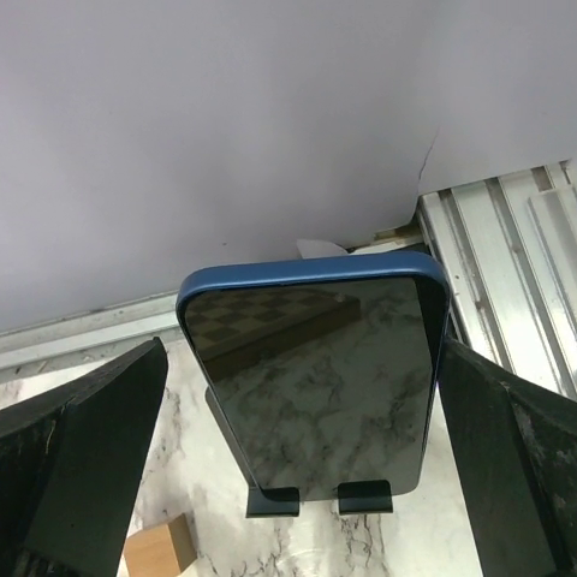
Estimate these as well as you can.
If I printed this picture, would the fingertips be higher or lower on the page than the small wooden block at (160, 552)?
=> Higher.
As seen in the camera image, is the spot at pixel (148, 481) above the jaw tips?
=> No.
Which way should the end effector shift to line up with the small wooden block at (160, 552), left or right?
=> Left.
